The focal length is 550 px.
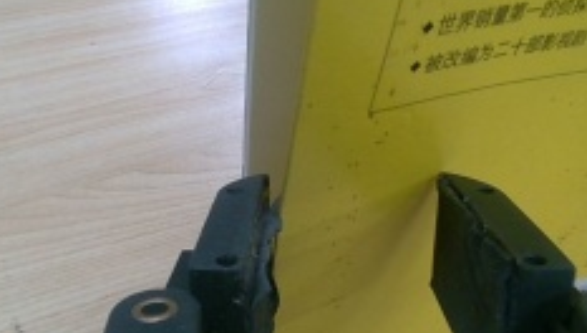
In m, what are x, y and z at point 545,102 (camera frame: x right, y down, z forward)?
(0.043, -0.011, 0.094)

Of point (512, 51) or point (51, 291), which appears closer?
point (512, 51)

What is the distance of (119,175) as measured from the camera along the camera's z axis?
0.798 feet

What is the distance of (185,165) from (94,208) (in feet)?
0.15

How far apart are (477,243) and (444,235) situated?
0.042 ft

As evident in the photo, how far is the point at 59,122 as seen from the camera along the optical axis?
10.58 inches

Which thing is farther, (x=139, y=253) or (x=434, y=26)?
(x=139, y=253)

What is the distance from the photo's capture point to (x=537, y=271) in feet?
0.22

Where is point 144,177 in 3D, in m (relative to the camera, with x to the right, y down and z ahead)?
(-0.066, 0.005, 0.244)

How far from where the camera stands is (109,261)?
0.677ft

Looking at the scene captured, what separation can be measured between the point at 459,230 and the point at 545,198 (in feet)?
0.13

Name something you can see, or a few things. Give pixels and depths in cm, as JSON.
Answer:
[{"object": "printed back cover", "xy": [545, 114], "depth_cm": 9.6}]

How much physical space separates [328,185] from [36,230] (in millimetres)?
166

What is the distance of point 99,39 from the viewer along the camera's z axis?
33.3 centimetres

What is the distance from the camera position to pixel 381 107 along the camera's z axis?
84 millimetres

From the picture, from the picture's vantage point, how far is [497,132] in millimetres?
95

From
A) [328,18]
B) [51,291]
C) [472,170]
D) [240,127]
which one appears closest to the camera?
[328,18]

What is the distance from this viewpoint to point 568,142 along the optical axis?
0.10 m
